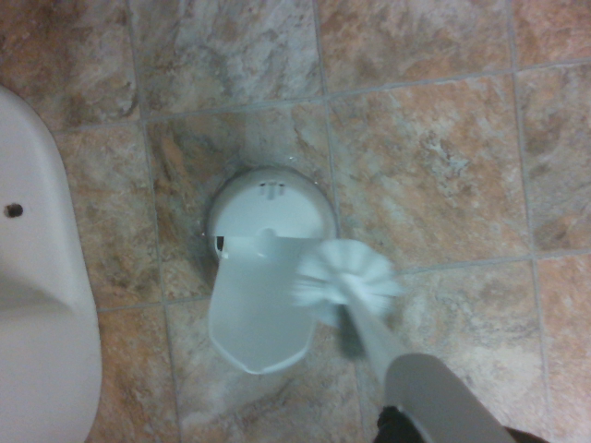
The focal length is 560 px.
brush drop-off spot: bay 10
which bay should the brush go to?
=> the brush should go to bay 10.
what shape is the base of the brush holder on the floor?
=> round, like a circle
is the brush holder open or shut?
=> open
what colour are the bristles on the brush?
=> white
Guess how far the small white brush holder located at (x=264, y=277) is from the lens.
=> 0.518 meters
